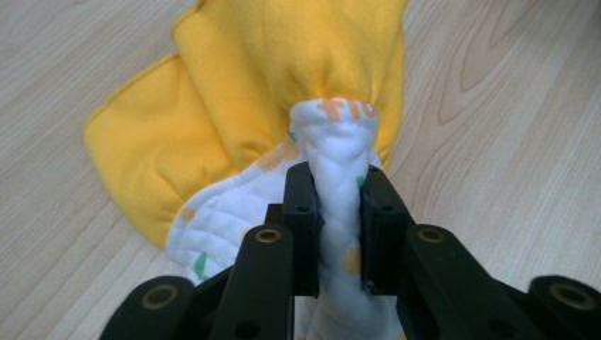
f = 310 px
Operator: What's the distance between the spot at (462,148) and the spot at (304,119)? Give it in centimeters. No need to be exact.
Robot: about 14 centimeters
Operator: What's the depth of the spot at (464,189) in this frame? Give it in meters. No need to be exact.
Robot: about 0.18 meters
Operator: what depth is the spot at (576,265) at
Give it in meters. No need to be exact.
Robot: about 0.17 meters
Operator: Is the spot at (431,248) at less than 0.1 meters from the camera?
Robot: yes
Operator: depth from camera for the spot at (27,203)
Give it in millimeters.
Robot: about 161 millimeters
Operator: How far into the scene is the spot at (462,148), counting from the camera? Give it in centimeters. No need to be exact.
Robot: about 18 centimeters
